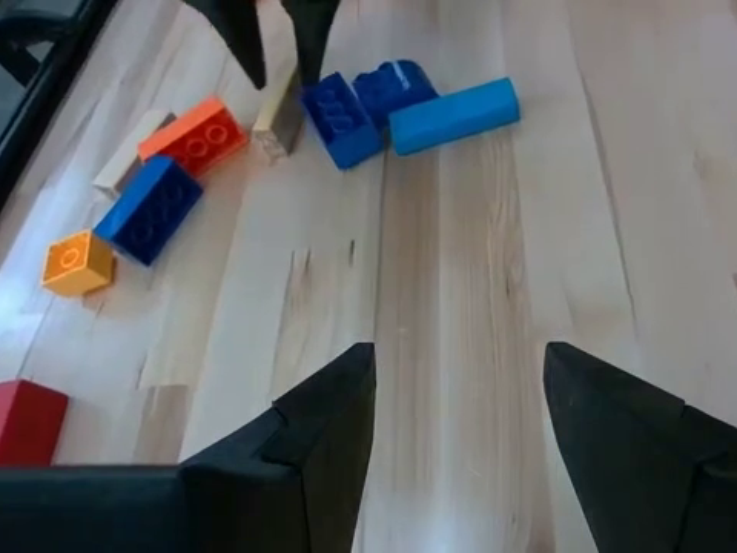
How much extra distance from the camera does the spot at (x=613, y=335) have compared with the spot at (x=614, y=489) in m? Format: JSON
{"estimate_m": 0.134}

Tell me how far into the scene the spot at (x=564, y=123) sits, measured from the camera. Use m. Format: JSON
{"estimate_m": 0.275}

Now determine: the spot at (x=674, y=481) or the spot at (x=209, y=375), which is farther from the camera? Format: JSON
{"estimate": "spot at (x=209, y=375)"}

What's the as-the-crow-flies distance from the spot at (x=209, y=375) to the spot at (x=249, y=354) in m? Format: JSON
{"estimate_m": 0.024}

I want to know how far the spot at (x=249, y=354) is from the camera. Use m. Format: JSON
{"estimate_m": 0.268}

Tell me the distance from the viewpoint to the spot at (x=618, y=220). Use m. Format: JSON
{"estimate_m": 0.233}

